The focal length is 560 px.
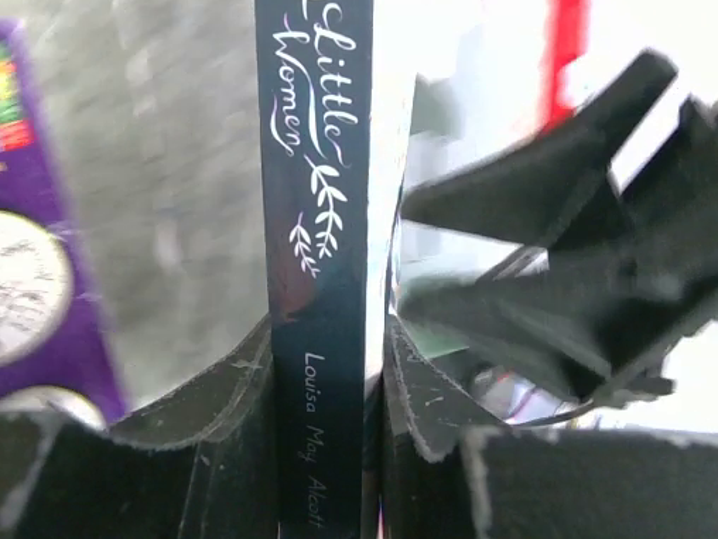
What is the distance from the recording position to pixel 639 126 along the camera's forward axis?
221 mm

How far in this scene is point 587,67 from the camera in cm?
59.3

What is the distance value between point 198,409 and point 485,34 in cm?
45.1

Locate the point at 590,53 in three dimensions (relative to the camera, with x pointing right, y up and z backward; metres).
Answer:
(0.253, 0.237, -0.596)

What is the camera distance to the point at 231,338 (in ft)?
0.853

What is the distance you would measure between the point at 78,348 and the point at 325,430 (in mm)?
105

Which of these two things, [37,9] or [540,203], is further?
[540,203]

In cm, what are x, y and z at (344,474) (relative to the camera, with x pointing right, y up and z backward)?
(-0.3, -4.0, -10.9)

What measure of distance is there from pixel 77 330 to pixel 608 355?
17.9 centimetres

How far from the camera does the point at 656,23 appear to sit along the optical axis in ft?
2.099

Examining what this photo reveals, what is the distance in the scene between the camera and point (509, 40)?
0.506 meters

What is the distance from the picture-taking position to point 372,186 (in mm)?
91

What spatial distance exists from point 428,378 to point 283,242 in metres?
0.034

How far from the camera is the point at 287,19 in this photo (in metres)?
0.080

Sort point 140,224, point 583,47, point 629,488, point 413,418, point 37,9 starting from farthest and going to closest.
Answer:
point 583,47, point 140,224, point 37,9, point 413,418, point 629,488

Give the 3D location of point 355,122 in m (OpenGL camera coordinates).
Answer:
(-0.001, 0.023, -0.085)

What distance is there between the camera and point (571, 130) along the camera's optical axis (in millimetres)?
224

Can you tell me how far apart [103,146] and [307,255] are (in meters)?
0.139

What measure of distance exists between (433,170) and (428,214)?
0.522 ft

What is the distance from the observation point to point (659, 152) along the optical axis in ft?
0.675

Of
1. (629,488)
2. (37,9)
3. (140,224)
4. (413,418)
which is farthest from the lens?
(140,224)

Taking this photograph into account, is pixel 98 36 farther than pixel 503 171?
No

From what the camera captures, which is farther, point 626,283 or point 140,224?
point 140,224
